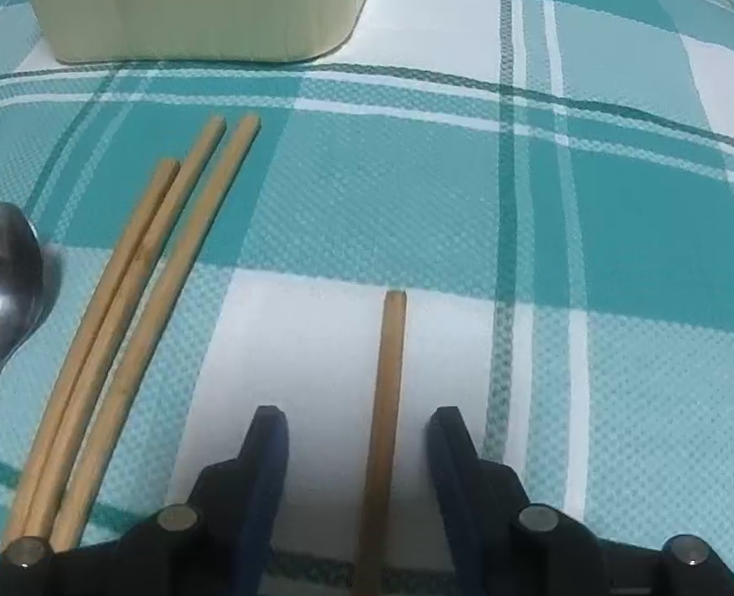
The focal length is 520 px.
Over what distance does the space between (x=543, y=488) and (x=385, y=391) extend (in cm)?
4.8

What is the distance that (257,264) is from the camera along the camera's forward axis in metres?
0.148

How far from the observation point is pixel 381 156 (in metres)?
0.168

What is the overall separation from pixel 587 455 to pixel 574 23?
20.3 cm

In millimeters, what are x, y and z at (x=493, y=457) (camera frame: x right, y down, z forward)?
(32, 40, 122)

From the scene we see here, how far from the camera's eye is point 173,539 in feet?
0.232

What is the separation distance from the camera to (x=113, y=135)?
6.93 inches

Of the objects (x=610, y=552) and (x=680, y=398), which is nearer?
(x=610, y=552)

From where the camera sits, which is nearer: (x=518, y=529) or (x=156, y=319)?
(x=518, y=529)

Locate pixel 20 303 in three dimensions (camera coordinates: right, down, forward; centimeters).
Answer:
(-10.5, 0.2, 13.1)

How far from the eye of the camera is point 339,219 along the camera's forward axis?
156mm

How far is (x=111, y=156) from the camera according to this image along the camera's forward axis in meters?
0.171

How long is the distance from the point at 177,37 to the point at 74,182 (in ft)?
0.246

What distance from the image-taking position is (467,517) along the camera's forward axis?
0.274 ft

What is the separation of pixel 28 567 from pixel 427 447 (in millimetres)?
91

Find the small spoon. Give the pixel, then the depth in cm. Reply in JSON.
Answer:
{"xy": [5, 275], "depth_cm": 12.7}

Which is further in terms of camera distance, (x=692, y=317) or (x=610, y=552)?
(x=692, y=317)

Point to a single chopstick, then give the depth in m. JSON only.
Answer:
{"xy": [384, 424], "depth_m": 0.126}

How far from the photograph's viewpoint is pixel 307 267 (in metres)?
0.148
